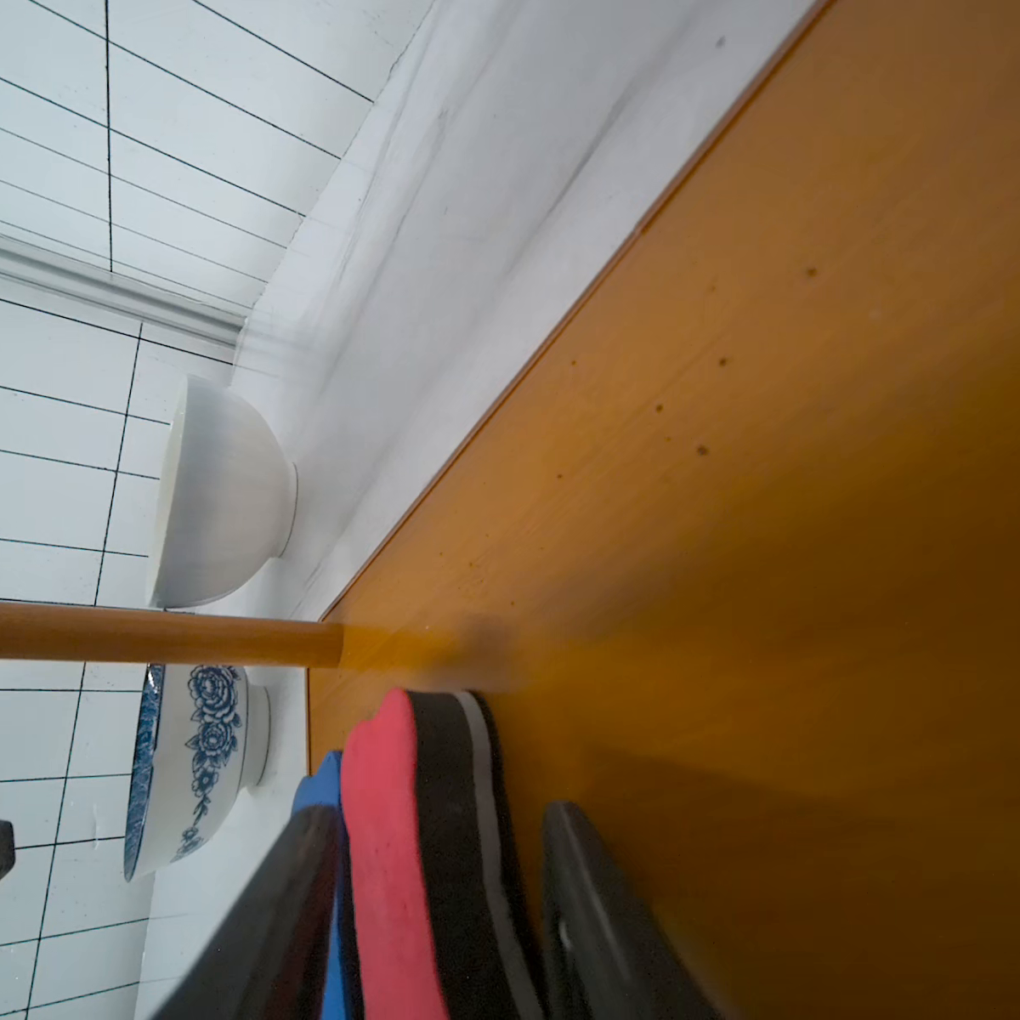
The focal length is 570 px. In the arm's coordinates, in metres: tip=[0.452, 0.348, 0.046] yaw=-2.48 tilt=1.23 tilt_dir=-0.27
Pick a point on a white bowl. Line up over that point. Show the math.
White bowl: pixel (201, 716)
Spot straight below the gripper: (554, 829)
Offset right in the picture ≈ -0.201 m
Offset up in the picture ≈ 0.027 m
Picture right, in the arm's axes = (cos(yaw), sin(yaw)) = (cos(-2.48), sin(-2.48)) = (-0.789, -0.614)
Picture up, in the arm's axes = (-sin(yaw), cos(yaw)) = (0.614, -0.789)
Move = offset right * picture right + offset up * picture up = -0.201 * (-0.789, -0.614) + 0.027 * (0.614, -0.789) = (0.175, 0.102) m
Goal = tip + move = (0.452, 0.348) + (0.175, 0.102) = (0.627, 0.450) m
Distance to move = sqrt(0.175^2 + 0.102^2) = 0.203 m
Lined up before the move (within 0.02 m)? 0.203 >= 0.02, so no
